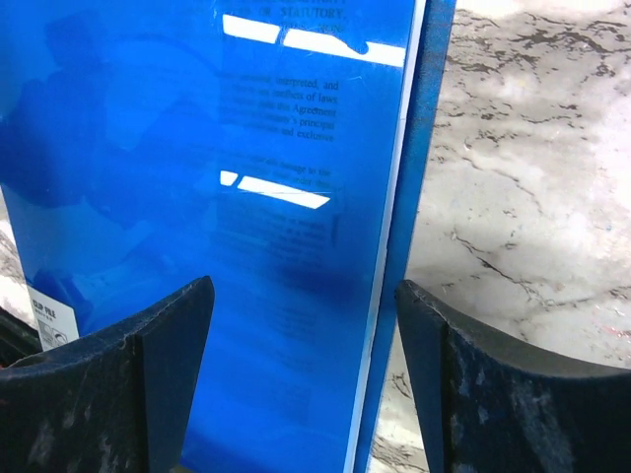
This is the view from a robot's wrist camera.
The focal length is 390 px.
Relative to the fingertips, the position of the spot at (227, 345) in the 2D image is lower.
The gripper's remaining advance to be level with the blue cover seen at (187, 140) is 7 centimetres.
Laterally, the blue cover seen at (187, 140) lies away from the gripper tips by 5 centimetres left.
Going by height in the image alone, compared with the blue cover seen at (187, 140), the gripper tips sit lower.
